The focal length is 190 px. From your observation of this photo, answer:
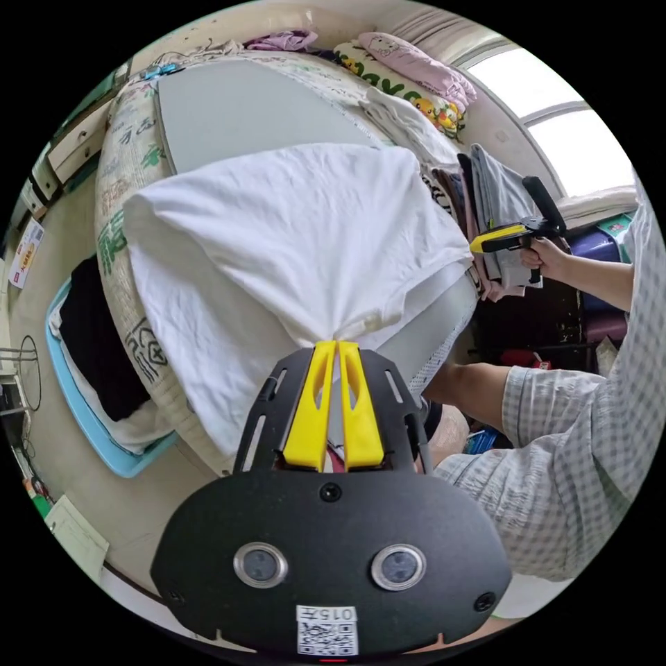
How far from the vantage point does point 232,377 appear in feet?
0.55

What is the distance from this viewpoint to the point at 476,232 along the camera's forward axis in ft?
1.12

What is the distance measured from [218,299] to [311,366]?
134 mm

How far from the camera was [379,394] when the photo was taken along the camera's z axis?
0.273ft

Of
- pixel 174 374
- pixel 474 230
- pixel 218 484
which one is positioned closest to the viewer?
pixel 218 484

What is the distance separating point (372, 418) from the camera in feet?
0.24

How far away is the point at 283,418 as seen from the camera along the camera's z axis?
72 millimetres

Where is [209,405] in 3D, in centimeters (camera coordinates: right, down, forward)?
(-11.8, 6.3, 15.7)

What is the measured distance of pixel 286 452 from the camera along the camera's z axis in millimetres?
61

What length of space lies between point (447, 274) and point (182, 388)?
426 millimetres

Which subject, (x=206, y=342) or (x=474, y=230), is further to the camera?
(x=474, y=230)

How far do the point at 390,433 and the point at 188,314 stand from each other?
19.7cm

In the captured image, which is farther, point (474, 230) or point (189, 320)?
point (474, 230)

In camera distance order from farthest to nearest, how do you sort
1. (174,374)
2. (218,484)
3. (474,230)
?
1. (474,230)
2. (174,374)
3. (218,484)

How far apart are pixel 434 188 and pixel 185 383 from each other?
1.875 feet

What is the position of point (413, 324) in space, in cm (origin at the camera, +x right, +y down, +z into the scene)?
(11.1, -2.1, 26.1)

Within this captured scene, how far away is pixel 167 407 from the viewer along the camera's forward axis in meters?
0.15

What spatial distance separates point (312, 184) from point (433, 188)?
0.33m

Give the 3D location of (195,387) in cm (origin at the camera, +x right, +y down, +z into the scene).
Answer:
(-13.0, 4.5, 15.3)

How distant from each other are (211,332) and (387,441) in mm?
177

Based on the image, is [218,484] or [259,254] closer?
[218,484]

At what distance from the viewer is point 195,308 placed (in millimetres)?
162

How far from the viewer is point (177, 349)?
0.495 feet
